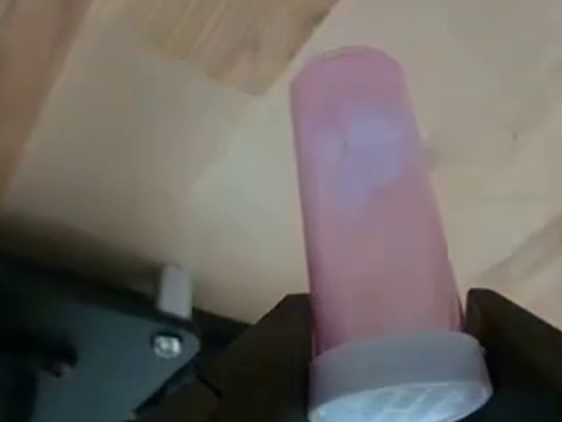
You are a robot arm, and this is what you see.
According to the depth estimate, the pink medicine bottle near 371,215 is 9.7 centimetres from the camera.
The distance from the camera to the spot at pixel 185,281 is 21.5 centimetres.
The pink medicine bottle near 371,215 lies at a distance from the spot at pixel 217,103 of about 7.5 centimetres.
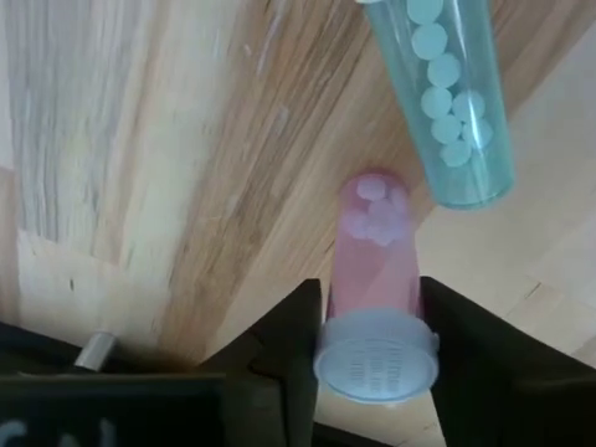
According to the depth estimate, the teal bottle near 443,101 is 8.6 centimetres from the camera.
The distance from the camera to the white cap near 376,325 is 7.7 centimetres.
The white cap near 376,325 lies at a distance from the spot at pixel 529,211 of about 7.8 centimetres.
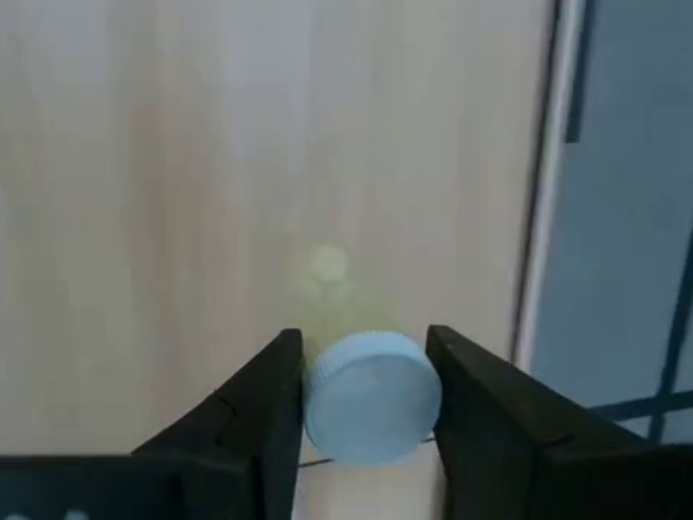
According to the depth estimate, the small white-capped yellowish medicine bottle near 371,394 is 9.1 centimetres from the camera.
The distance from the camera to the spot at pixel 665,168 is 145.0 centimetres.
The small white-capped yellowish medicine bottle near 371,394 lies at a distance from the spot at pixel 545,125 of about 15.7 centimetres.
